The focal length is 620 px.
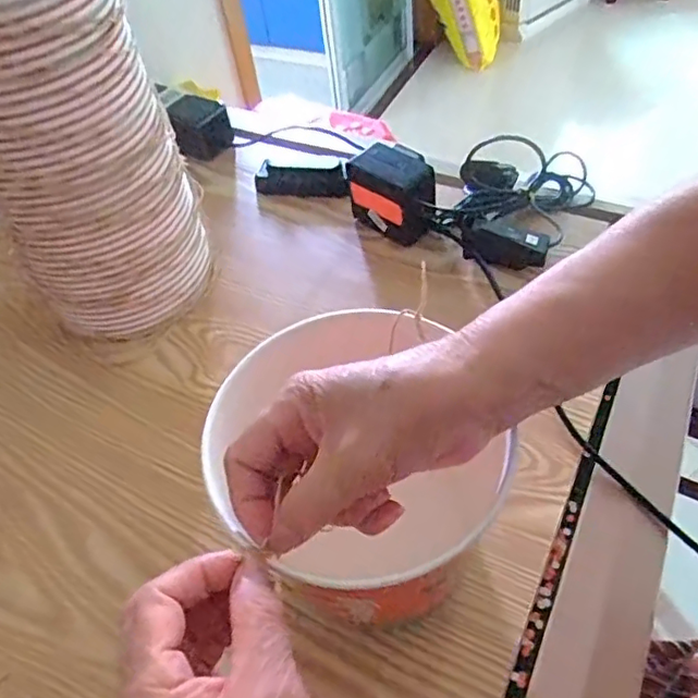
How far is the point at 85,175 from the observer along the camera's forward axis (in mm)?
458

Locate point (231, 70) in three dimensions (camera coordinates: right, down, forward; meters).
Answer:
(-0.287, -0.682, 1.518)

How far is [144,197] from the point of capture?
0.498 m

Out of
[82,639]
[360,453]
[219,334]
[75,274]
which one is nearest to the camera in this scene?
[360,453]

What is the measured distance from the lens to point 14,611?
0.419 m

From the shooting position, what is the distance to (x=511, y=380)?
0.276 meters

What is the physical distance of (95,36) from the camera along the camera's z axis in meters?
0.417

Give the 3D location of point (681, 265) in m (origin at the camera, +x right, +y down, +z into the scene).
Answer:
(0.164, -0.041, 0.302)

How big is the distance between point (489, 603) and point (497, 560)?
2.8cm

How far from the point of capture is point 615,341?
30.3cm

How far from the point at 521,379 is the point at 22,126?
36.0cm

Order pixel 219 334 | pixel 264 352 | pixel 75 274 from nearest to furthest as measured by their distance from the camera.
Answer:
pixel 264 352, pixel 75 274, pixel 219 334

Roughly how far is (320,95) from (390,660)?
2.584 m

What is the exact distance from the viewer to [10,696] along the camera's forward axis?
382 mm

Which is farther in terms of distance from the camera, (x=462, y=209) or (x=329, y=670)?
(x=462, y=209)

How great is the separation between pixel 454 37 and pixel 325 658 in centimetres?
241.8

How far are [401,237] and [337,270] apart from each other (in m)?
0.073

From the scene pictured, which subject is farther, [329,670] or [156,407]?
[156,407]

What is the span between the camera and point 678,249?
0.298 m

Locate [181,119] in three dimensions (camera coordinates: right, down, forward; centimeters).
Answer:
(-19.8, -27.2, 73.6)

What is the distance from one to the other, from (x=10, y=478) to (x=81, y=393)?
0.084 meters

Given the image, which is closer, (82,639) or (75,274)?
(82,639)

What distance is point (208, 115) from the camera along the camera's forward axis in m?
0.732
